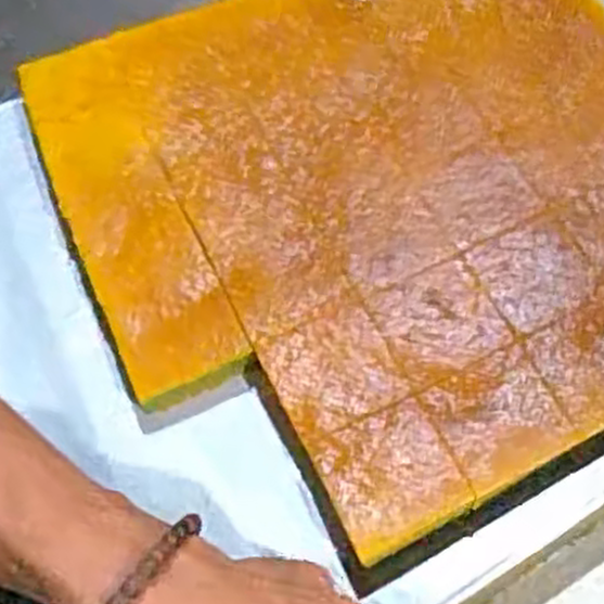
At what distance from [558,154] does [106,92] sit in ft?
1.06

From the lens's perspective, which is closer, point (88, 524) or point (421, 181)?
point (88, 524)

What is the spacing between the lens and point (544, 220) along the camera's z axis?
0.54 m

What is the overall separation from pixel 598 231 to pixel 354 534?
0.803 feet

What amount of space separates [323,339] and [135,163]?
0.618 feet

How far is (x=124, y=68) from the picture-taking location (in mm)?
641

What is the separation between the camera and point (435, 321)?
1.703ft

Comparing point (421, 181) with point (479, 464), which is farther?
point (421, 181)

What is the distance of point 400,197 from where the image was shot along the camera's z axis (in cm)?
56.0

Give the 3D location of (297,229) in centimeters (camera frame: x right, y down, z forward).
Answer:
(-0.2, -4.8, 55.9)

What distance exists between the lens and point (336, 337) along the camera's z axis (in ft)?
1.72

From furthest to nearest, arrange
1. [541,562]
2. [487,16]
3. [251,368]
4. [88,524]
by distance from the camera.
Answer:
[487,16]
[251,368]
[541,562]
[88,524]

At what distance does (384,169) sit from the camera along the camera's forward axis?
0.57m

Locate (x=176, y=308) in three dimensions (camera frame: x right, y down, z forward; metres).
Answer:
(-0.077, 0.004, 0.558)

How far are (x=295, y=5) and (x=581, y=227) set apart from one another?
269mm

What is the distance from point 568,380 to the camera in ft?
1.61

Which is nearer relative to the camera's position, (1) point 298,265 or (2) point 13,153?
(1) point 298,265

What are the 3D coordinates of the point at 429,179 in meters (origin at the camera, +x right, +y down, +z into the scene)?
(0.086, -0.083, 0.563)

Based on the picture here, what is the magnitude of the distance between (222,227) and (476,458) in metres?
0.22

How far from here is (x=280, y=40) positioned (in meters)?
0.62

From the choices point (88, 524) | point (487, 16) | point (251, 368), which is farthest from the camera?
point (487, 16)

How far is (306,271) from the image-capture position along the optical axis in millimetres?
546

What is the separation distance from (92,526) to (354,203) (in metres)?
0.29
